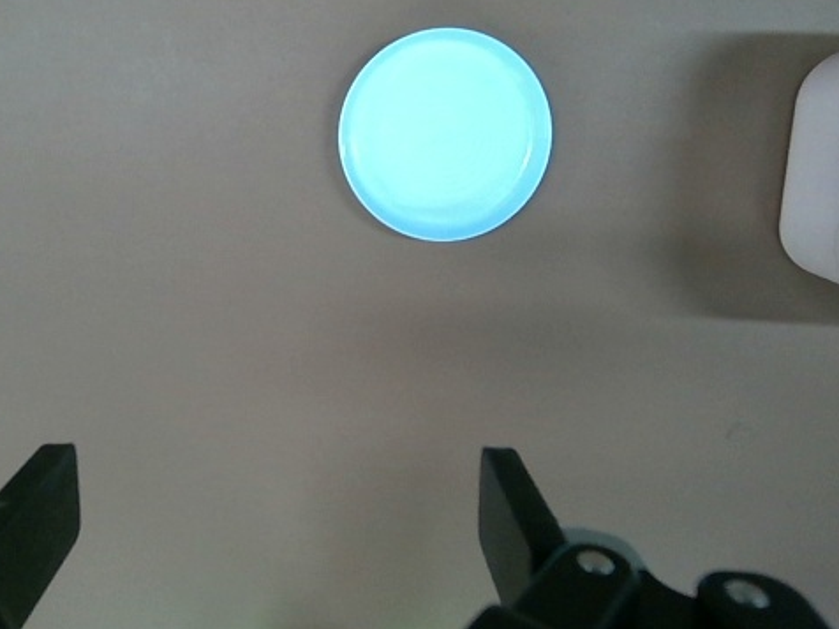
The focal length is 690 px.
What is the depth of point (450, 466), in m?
0.661
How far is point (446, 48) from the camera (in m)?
0.598
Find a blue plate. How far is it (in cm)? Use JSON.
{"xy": [445, 134], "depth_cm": 61.2}
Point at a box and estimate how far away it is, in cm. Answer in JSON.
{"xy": [831, 203], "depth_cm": 52.4}
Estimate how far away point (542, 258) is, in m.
0.629
